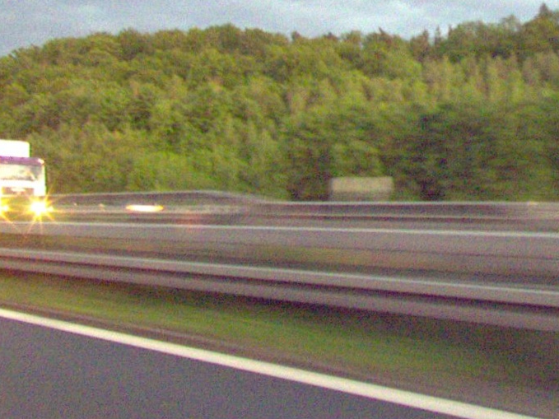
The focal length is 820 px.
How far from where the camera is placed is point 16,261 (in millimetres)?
14086

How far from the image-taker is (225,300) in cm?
1071

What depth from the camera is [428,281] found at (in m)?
7.60

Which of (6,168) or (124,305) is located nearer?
(124,305)

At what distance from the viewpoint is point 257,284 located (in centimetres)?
901

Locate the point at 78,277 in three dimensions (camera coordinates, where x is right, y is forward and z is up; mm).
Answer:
(-2690, 12063, -911)

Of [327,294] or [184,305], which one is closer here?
[327,294]

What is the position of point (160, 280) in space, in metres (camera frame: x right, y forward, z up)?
(-1.38, 10.40, -0.83)

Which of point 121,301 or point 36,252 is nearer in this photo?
point 121,301

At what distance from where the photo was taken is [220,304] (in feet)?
35.0

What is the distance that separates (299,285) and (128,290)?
4.49 m

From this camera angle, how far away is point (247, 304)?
422 inches

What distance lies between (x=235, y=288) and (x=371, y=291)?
1994 mm

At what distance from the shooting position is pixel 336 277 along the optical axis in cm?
796

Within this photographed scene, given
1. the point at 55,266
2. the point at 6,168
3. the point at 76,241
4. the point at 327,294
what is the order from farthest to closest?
1. the point at 6,168
2. the point at 76,241
3. the point at 55,266
4. the point at 327,294

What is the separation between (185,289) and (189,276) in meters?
0.17

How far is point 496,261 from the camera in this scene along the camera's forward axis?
6946mm

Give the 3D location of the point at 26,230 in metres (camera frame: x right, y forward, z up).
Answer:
(-3.93, 14.07, -0.32)

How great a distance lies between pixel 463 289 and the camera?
22.0 ft

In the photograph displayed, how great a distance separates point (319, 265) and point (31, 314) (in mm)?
4756

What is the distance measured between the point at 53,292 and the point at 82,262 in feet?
3.32

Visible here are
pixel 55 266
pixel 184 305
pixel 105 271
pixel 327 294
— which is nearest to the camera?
pixel 327 294

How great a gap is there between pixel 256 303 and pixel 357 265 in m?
2.12
